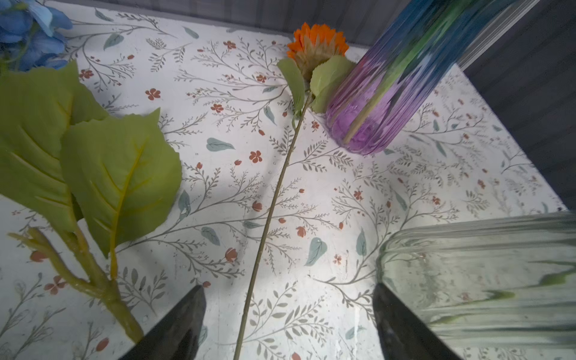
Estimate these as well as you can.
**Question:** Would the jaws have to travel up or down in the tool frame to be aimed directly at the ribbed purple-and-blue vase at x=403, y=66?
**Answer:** It's up.

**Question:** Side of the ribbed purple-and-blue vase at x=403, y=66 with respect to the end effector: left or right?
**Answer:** Right for the ribbed purple-and-blue vase at x=403, y=66.

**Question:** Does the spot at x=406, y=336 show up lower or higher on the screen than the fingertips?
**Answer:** In the frame, the spot at x=406, y=336 appears lower than the fingertips.

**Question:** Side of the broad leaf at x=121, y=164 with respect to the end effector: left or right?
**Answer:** Left for the broad leaf at x=121, y=164.

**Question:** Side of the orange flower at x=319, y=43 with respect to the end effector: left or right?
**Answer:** Right for the orange flower at x=319, y=43.

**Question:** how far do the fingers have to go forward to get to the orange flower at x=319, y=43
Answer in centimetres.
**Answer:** 27.0 centimetres more.

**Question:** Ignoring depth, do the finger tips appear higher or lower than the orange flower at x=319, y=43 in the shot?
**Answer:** The finger tips are lower in the shot.

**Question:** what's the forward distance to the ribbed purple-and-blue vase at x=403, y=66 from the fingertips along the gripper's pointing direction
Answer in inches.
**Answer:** Estimated 6.9 inches.

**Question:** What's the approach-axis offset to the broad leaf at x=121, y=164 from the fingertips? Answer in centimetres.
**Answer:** Roughly 10.4 centimetres.

